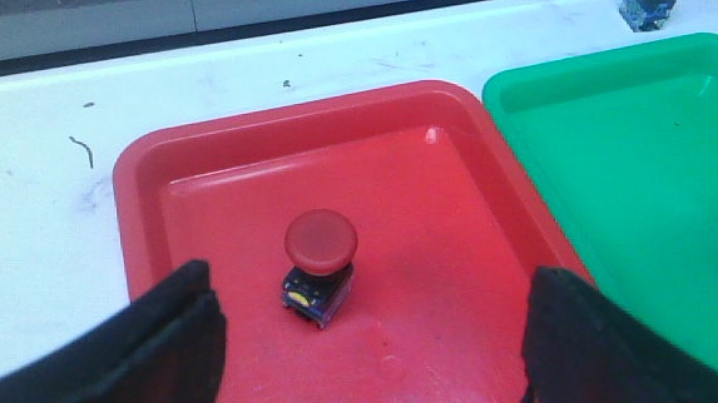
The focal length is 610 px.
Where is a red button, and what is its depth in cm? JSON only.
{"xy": [320, 238], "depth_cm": 32.4}
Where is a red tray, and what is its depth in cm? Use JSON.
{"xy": [395, 399], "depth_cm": 34.8}
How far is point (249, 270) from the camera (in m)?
0.388
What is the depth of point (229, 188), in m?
0.426
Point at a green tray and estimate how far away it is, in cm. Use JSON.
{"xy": [648, 144], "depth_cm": 49.5}
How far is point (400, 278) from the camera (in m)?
0.396
